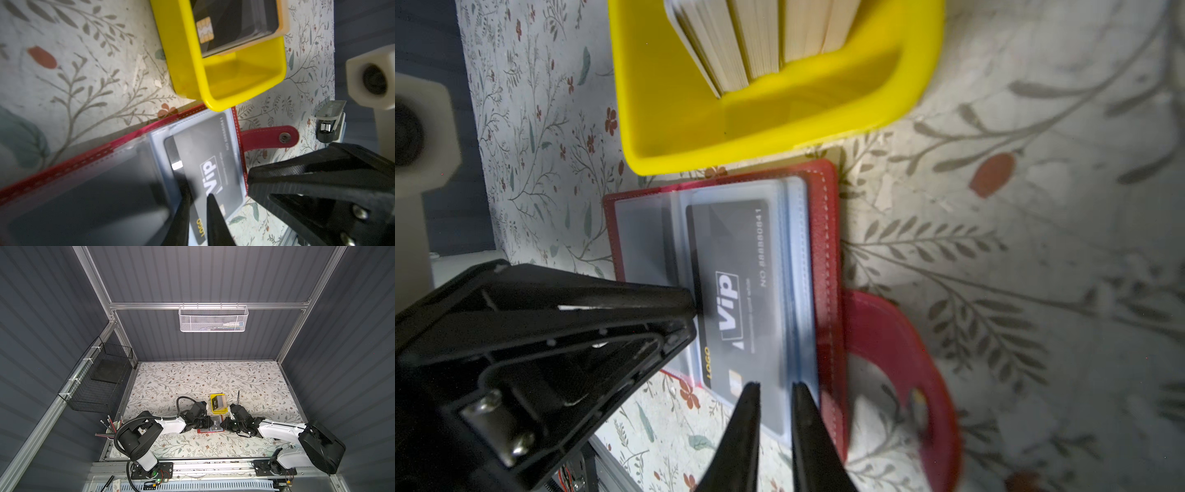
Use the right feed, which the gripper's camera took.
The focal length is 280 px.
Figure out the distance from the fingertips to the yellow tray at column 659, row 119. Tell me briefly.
It measures 9.9 cm.
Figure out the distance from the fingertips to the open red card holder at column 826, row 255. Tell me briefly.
It measures 4.9 cm.
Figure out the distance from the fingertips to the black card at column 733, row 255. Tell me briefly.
It measures 5.0 cm.
